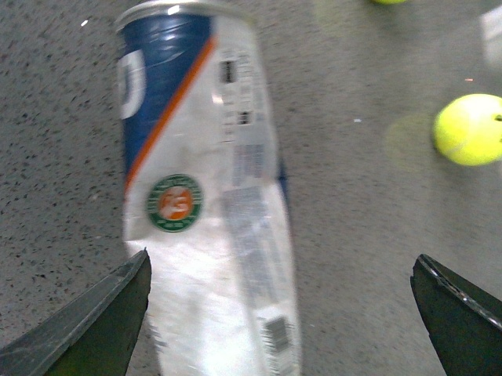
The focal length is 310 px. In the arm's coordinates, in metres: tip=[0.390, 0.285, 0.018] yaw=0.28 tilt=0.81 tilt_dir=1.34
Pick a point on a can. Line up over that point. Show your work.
Can: pixel (205, 197)
Going straight down, the gripper lands at: (212, 254)
Offset right in the image ≈ -0.007 m
Offset up in the image ≈ 0.028 m
Image right, in the arm's axes = (cos(yaw), sin(yaw)) = (cos(0.28), sin(0.28)) = (0.961, 0.276)
Image up, in the arm's axes = (-sin(yaw), cos(yaw)) = (-0.276, 0.961)
Move = offset right × image right + offset up × image up = -0.007 × (0.961, 0.276) + 0.028 × (-0.276, 0.961) = (-0.014, 0.025) m
New position = tip + move = (0.390, 0.285) + (-0.014, 0.025) = (0.376, 0.310) m
Distance to move = √((-0.014)² + 0.025²) = 0.029 m
Lined up before the move (within 0.02 m)? 0.029 ≥ 0.02, so no
